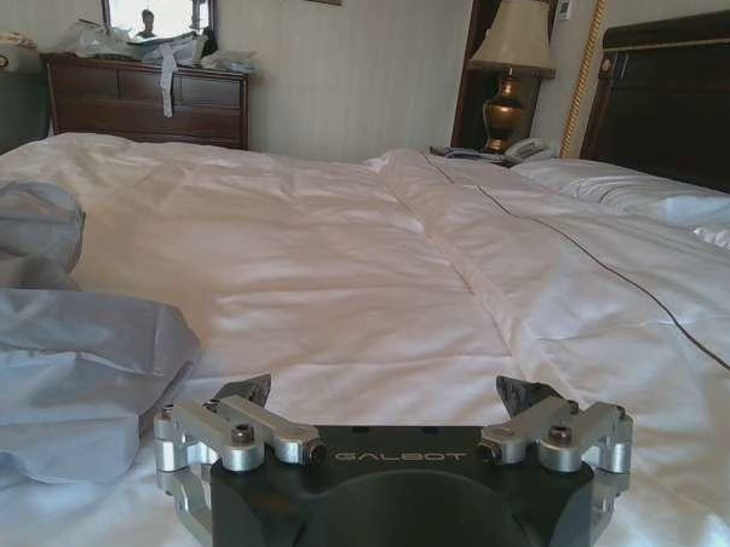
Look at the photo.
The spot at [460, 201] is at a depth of 1021 mm.
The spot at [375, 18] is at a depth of 3407 mm.
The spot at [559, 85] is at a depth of 2403 mm.
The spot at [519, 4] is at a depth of 2265 mm.
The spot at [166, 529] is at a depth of 307 mm.
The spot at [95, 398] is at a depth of 333 mm.
